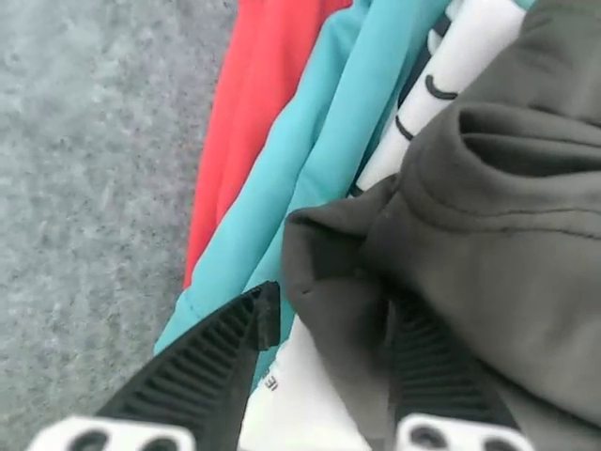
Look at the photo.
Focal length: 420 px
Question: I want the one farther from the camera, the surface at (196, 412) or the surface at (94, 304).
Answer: The surface at (94, 304)

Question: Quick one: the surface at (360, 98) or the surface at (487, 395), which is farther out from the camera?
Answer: The surface at (360, 98)

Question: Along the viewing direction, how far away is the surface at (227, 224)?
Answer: 14 centimeters

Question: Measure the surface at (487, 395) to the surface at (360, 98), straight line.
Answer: 8 centimeters

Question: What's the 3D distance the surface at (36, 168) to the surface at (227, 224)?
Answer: 7 centimeters

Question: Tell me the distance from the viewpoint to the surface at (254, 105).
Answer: 13 centimeters

